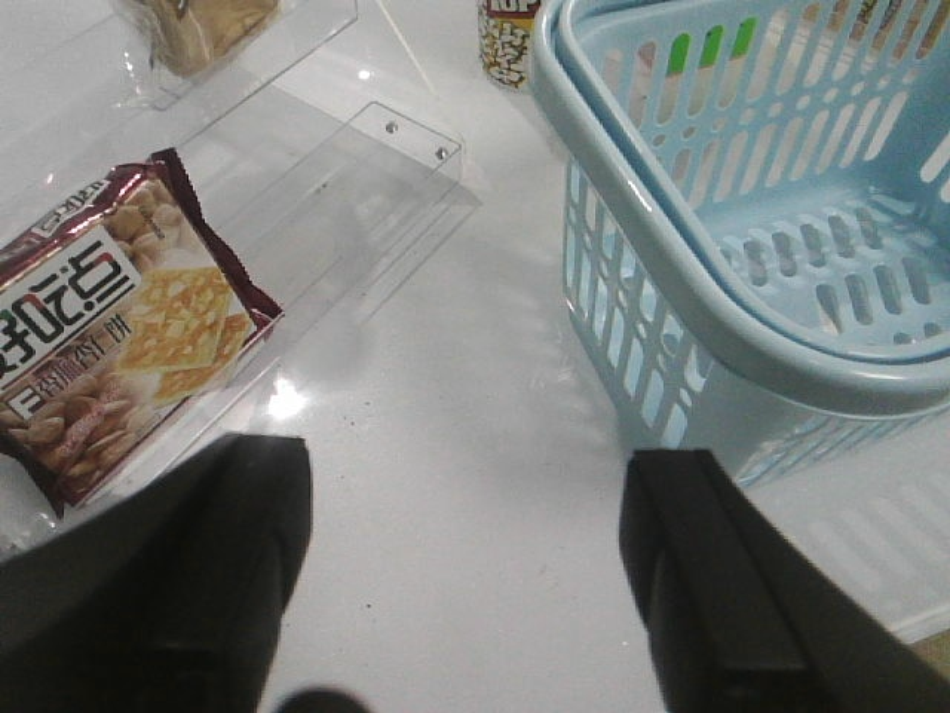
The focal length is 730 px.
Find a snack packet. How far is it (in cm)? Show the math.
Position in the image: (129, 311)
Opposite edges: (31, 227), (171, 411)
Size in the image = sqrt((171 - 31)**2 + (411 - 227)**2) = 231 px
True size ~ 11.0 cm
Distance from the camera = focal length * true size / size in the image = 730 * 11.0 / 231 = 34.8 cm
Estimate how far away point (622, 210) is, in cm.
26.2
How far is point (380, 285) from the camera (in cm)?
46.3
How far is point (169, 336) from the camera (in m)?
0.364
